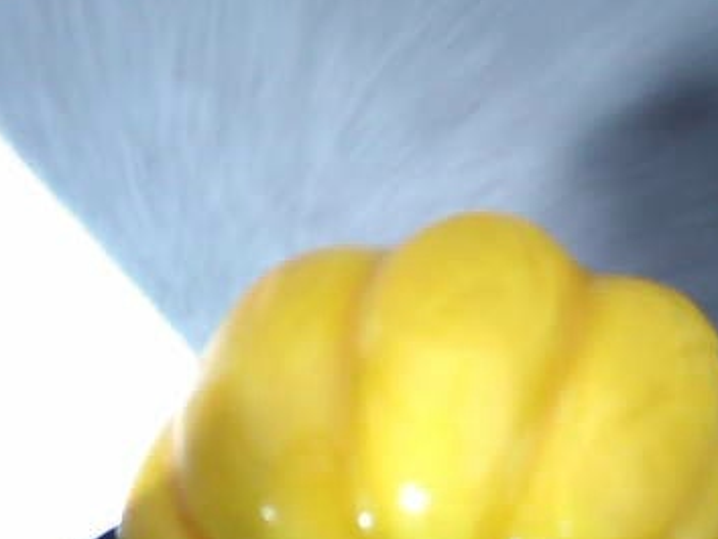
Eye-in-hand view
- point (515, 464) depth from viewpoint: 7.7 cm
- the pumpkin @ (470, 495) distance from point (607, 151): 10.5 cm
- direct distance point (515, 464)–point (556, 365): 1.0 cm
